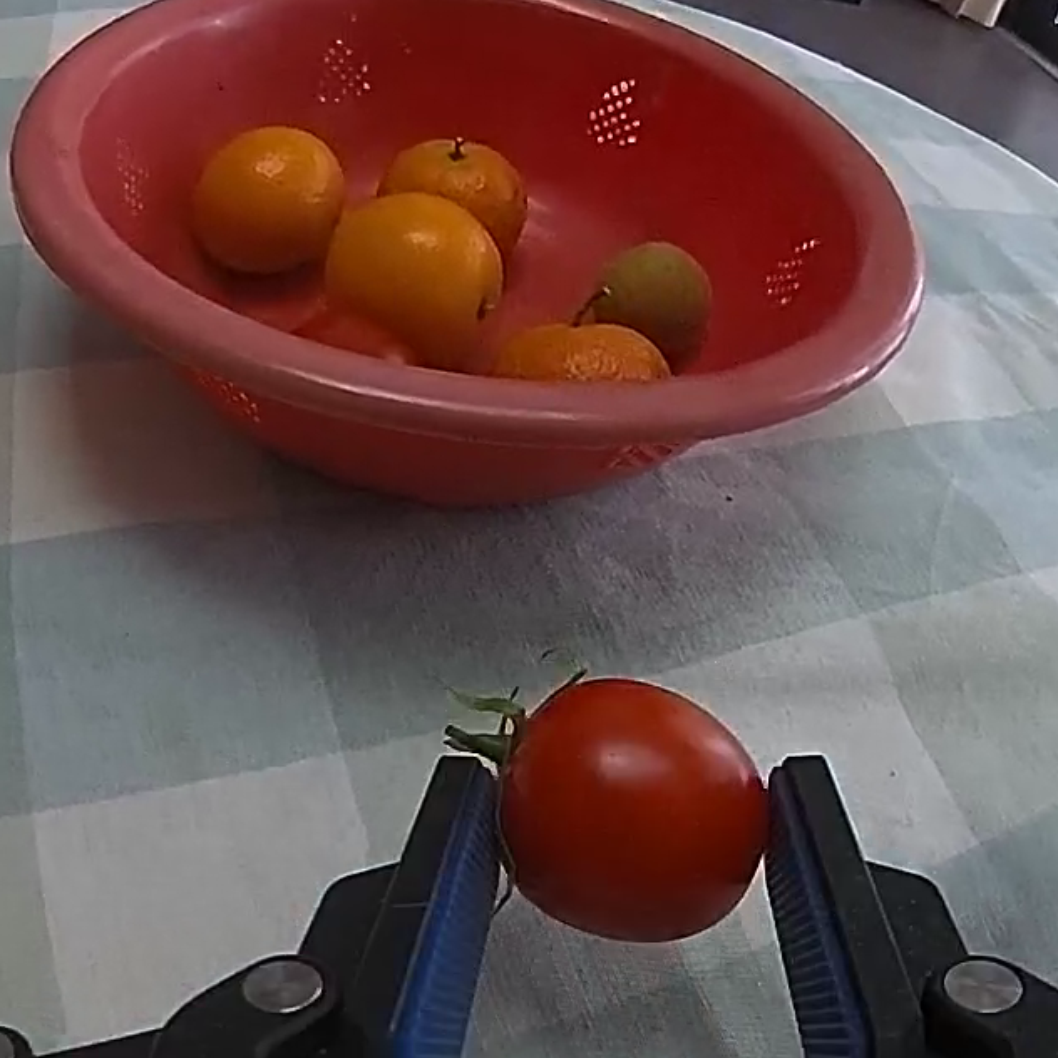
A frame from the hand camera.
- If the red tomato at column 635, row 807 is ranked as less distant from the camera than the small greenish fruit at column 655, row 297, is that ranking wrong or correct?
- Correct
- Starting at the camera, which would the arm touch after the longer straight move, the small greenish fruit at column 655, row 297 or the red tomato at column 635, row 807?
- The small greenish fruit
